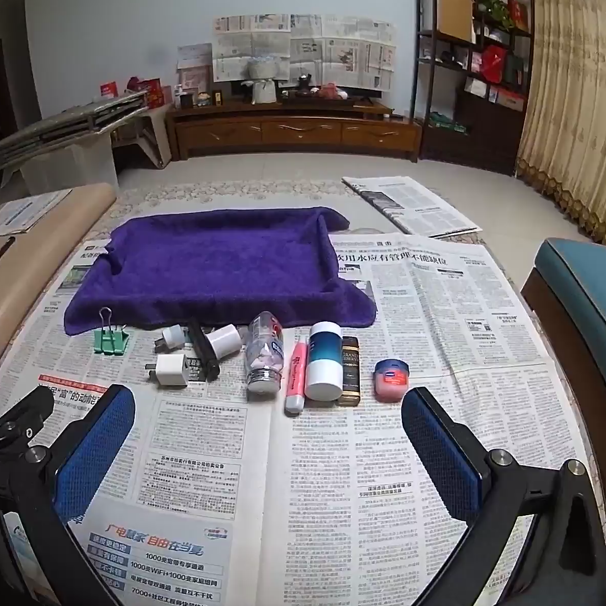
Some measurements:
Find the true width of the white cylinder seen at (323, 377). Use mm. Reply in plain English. A grasp on the white cylinder seen at (323, 377) requires a jaw opening of about 31 mm.
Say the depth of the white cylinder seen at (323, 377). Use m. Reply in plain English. The distance from the camera to the white cylinder seen at (323, 377) is 0.268 m.
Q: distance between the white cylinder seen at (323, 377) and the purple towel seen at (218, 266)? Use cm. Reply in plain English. As the crow flies, the white cylinder seen at (323, 377) to the purple towel seen at (218, 266) is 23.3 cm.
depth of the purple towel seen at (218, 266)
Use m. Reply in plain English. Seen from the camera, the purple towel seen at (218, 266) lies at a depth of 0.433 m.
